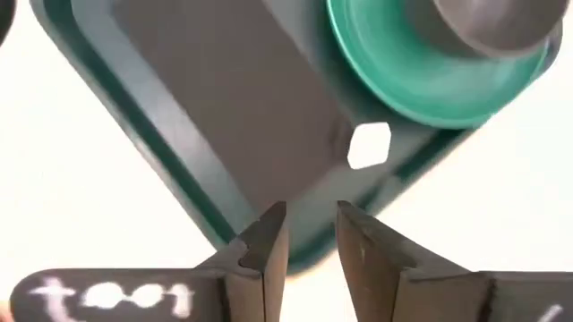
Q1. How far are the gripper fingertips from the tray at (81, 23)?
a: 73.8 cm b: 44.2 cm c: 15.8 cm d: 26.5 cm
A1. d

